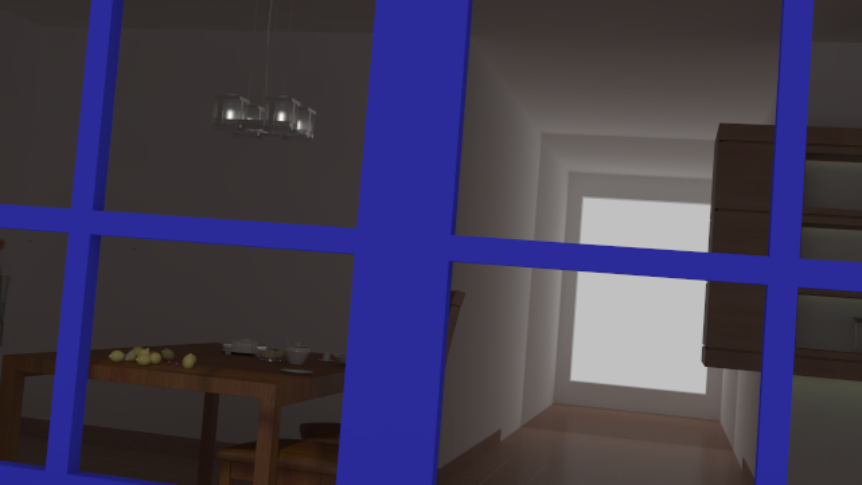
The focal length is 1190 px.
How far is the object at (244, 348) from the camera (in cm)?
474.1
